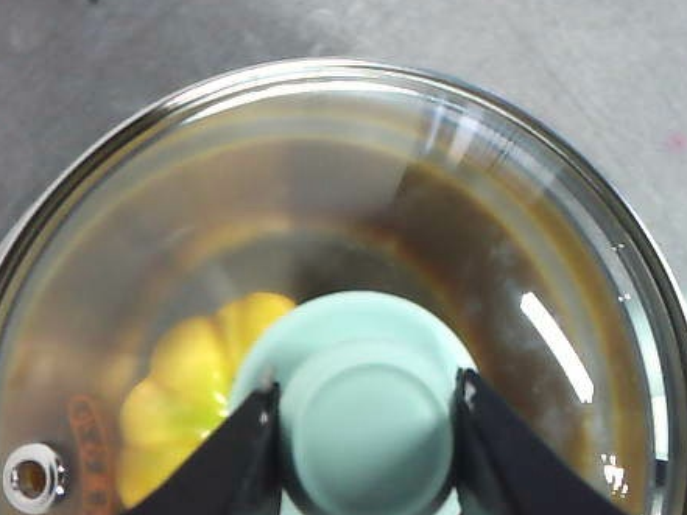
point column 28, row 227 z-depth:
148 mm
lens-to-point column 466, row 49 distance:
324 mm
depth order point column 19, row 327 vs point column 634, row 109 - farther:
point column 634, row 109
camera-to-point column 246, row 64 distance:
316 mm
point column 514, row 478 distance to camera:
86 mm
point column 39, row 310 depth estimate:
151 mm
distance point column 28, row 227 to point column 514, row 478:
110 mm
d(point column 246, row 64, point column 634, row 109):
181 mm
